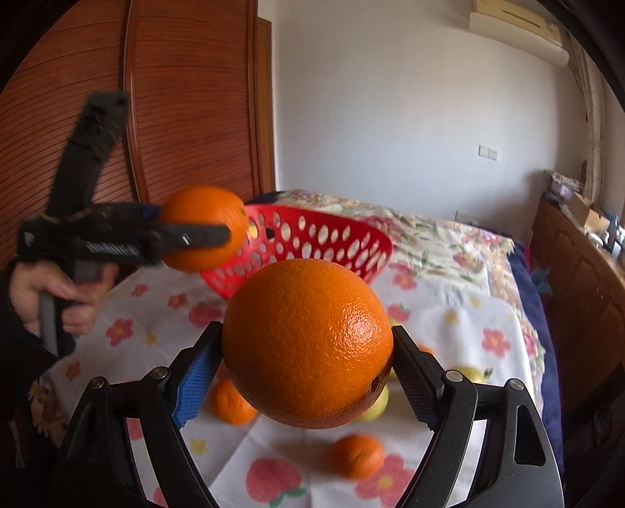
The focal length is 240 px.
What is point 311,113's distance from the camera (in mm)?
1884

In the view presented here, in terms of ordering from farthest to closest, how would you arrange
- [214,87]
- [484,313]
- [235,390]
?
[214,87] → [484,313] → [235,390]

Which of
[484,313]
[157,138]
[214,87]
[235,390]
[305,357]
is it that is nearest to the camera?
[305,357]

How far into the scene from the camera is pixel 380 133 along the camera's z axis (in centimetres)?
171.3

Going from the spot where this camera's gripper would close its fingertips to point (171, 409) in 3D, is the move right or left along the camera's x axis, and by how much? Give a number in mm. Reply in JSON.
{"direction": "left", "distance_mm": 43}

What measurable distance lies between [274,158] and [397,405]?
94.73 inches

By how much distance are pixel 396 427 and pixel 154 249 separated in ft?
0.819

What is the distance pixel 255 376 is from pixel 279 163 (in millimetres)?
2464

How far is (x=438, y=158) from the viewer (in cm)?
158.8

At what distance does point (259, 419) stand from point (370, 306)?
182 millimetres

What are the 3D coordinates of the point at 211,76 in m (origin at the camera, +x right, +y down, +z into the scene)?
(-0.420, -0.809, 0.780)

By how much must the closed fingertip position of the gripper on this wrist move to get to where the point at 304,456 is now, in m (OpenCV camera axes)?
(-0.002, 0.138, 0.029)

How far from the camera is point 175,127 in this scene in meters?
0.748

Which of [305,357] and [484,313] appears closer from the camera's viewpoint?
[305,357]

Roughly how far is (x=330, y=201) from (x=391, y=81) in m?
1.178

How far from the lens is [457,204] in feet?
5.528

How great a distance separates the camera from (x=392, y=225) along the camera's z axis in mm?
1119

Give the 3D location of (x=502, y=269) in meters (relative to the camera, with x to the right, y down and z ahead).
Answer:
(0.880, 0.049, 0.808)

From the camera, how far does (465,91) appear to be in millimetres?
1173

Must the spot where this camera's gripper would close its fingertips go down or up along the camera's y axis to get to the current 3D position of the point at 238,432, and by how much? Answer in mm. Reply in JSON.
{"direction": "down", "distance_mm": 127}

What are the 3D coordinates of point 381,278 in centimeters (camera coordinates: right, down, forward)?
(12.3, 3.3, 37.7)

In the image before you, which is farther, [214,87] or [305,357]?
[214,87]

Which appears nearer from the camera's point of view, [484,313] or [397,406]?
[397,406]

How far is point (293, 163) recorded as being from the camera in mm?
2246

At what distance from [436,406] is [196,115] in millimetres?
1119

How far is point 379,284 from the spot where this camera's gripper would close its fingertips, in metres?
0.262

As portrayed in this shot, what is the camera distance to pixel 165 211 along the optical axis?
0.582 feet
